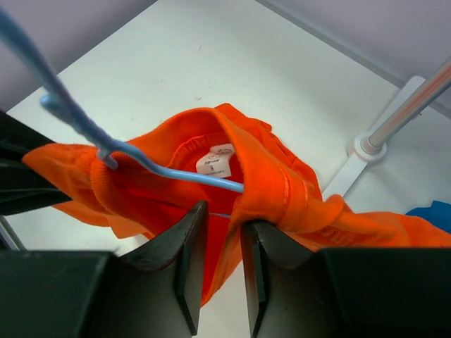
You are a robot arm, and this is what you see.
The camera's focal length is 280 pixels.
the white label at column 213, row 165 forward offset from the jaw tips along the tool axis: 2.2 centimeters.
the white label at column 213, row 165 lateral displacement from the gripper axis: Left: 0.5 centimeters.
